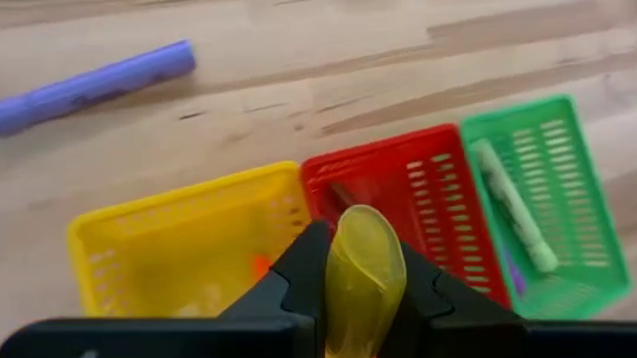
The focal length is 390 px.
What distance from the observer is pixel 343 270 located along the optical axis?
7.1cm

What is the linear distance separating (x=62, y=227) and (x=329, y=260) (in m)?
0.199

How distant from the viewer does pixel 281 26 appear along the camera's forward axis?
0.270 meters

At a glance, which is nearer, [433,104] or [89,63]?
[89,63]

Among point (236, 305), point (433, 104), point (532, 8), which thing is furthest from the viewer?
point (532, 8)

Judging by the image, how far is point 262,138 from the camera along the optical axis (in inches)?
10.12

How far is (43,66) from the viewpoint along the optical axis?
217 mm

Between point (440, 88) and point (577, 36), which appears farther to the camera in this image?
point (577, 36)

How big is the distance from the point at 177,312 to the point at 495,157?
0.252 m

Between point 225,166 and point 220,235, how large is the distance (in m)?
0.044

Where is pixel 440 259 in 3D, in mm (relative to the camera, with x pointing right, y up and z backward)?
(89, -58, -280)

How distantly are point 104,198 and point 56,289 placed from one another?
0.179 ft

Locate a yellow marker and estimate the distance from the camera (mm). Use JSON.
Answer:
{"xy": [362, 269], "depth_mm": 70}

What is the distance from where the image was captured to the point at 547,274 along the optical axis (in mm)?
314

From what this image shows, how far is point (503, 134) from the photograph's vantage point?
1.039ft

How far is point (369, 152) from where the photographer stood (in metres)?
0.225

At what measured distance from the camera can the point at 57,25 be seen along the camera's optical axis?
222mm

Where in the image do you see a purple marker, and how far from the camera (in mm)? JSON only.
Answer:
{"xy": [82, 87], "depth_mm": 208}

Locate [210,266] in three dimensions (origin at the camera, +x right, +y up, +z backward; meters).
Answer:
(-0.065, -0.053, -0.233)
